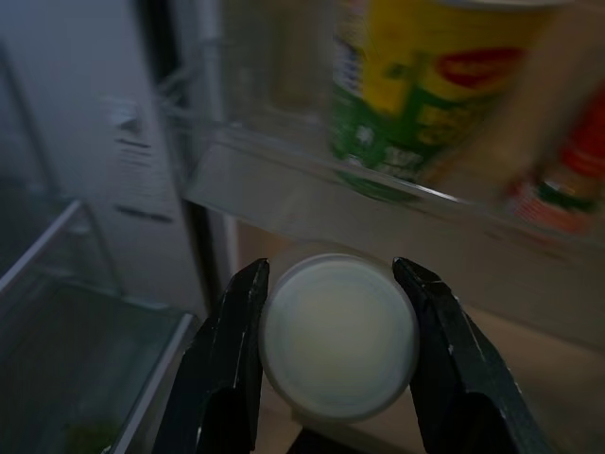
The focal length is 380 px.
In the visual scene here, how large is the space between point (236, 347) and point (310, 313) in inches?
0.82

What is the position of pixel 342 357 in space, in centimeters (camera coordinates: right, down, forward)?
(0.9, 2.9, 8.4)

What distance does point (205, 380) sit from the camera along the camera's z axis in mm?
65

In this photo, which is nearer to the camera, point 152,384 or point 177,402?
point 177,402

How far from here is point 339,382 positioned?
0.272ft

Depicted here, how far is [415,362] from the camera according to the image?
0.085m

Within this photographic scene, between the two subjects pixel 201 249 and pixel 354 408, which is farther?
pixel 201 249

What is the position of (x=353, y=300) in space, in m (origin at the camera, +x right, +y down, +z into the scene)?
(0.011, 0.017, 0.087)

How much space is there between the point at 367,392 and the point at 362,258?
30 millimetres

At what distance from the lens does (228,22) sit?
0.643 ft

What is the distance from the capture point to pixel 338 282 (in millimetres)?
89

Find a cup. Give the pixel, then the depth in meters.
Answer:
[430,90], 0.139 meters

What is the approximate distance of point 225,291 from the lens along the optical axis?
0.298 feet

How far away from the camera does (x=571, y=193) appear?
0.186m

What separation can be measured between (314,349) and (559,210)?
17.3 centimetres

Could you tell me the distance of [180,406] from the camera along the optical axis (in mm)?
62

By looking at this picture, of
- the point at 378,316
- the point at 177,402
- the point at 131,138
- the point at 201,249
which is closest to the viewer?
the point at 177,402
